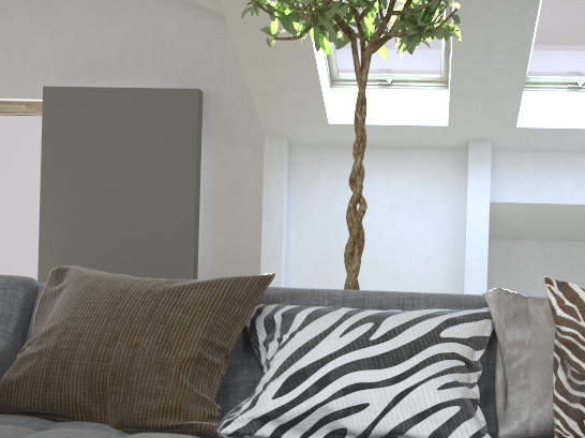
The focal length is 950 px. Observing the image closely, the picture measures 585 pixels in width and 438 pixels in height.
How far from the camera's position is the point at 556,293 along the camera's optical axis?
6.12ft

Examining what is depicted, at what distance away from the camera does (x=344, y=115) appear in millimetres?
8399

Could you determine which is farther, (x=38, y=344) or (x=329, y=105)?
(x=329, y=105)

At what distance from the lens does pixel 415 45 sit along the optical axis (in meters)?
2.54

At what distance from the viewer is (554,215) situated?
344 inches

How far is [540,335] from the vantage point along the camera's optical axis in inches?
76.2

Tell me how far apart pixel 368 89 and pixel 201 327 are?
6.57 meters

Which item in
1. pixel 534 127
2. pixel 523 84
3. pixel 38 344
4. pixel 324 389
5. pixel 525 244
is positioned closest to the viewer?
pixel 324 389

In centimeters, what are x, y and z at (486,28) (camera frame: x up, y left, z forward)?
(138, -141, 686)

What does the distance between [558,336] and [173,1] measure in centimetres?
868

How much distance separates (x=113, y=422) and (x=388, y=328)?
59cm

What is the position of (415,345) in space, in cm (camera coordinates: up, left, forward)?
(-25, -25, 190)

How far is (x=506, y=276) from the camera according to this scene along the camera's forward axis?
9361 millimetres

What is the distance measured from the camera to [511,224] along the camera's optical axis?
9009 mm

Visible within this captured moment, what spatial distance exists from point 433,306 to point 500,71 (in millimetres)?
5555

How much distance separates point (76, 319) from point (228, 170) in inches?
307

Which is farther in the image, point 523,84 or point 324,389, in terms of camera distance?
point 523,84

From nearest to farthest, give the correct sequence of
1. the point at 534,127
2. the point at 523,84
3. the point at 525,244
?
the point at 523,84 → the point at 534,127 → the point at 525,244

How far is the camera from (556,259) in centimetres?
929

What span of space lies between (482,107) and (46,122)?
4.48 m

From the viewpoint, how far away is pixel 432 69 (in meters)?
8.16

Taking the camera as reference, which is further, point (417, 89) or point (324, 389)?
point (417, 89)

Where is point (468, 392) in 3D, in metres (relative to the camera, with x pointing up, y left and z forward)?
(-0.34, -0.35, 1.86)
